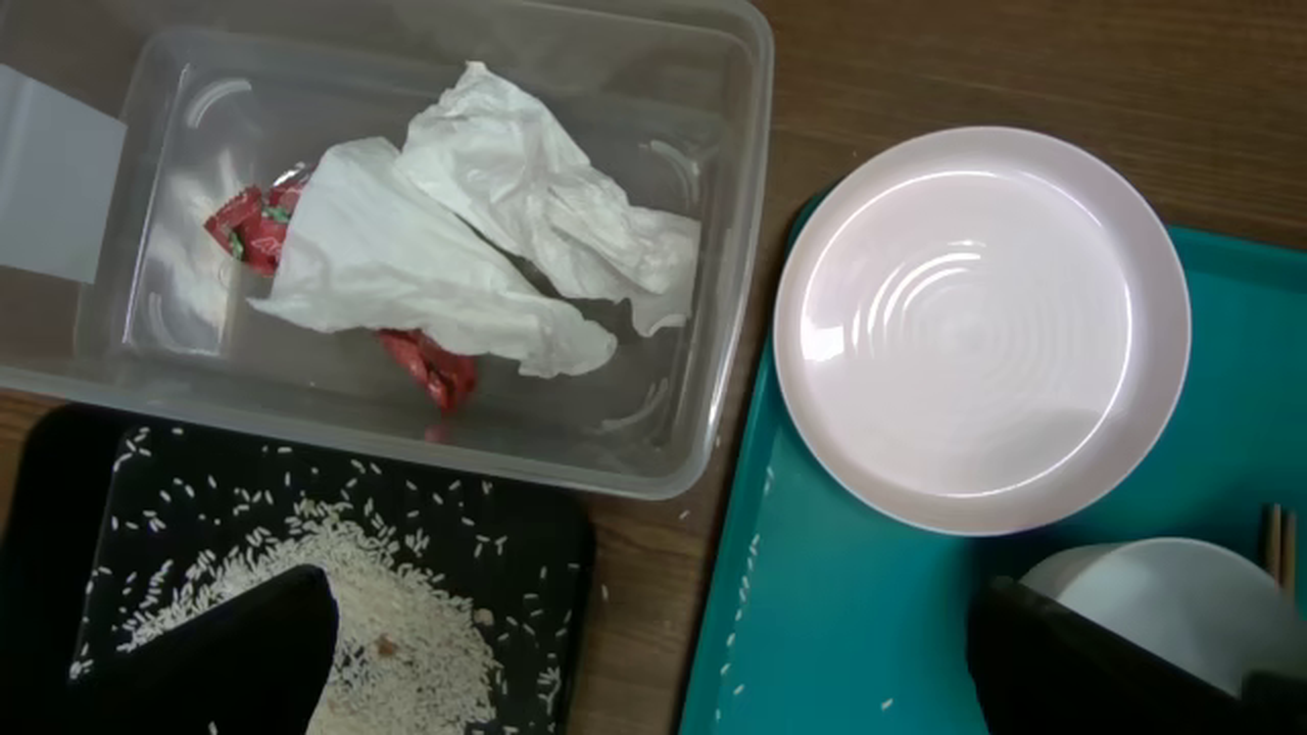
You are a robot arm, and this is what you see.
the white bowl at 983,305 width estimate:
18.6 cm
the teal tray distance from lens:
32.2 cm
